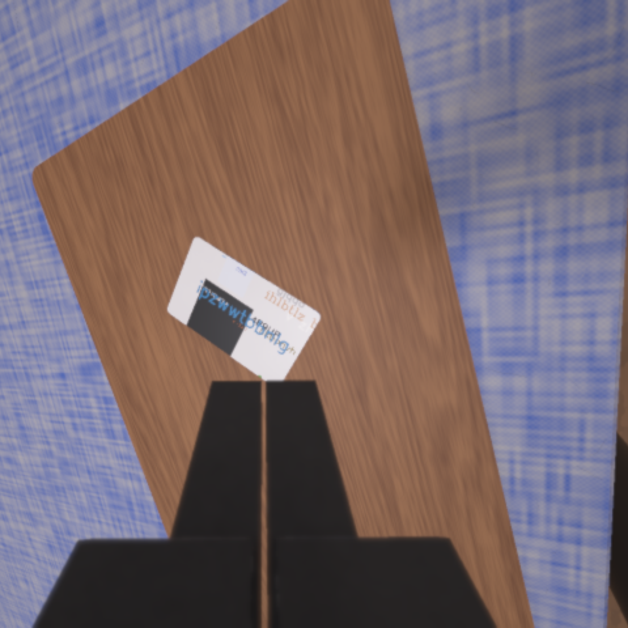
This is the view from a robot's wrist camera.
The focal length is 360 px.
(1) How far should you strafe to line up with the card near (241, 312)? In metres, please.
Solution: 0.013 m to the left
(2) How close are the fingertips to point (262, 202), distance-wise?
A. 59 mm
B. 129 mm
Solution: B. 129 mm
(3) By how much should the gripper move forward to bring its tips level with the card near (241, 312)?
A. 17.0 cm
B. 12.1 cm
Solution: B. 12.1 cm
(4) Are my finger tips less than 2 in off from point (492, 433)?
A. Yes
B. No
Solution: B. No
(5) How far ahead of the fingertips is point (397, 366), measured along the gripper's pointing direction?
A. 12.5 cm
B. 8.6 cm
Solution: B. 8.6 cm
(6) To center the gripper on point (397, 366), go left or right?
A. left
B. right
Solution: B. right
